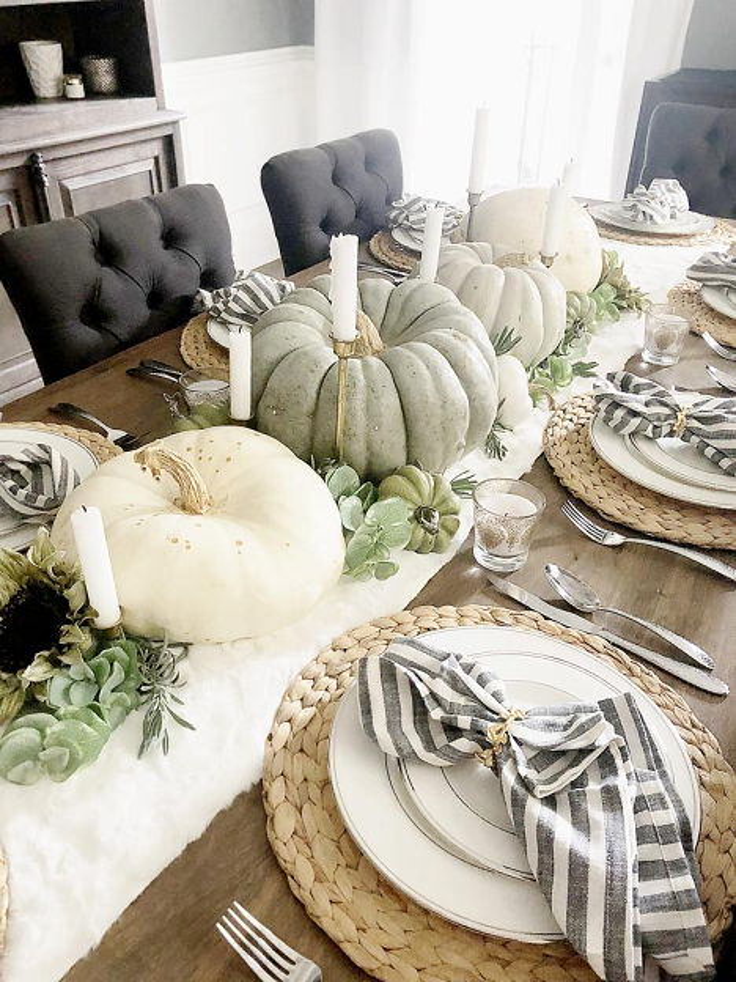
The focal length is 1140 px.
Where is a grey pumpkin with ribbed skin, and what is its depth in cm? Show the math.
Pixel: (382, 386)
Edge pixels: (253, 370), (496, 386)
Span in pixels = sqrt((496 - 253)^2 + (386 - 370)^2) = 244 px
Real span ≈ 28.1 cm
Depth = focal length * real span / span in pixels = 1140 * 28.1 / 244 = 131.3 cm
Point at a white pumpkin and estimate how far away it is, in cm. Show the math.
Pixel: (213, 534)
Edge pixels: (58, 515), (342, 553)
Span in pixels = sqrt((342 - 58)^2 + (553 - 515)^2) = 287 px
Real span ≈ 28.1 cm
Depth = focal length * real span / span in pixels = 1140 * 28.1 / 287 = 111.6 cm
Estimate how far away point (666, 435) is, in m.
1.43
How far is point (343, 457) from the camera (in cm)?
129.8
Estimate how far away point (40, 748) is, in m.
0.99
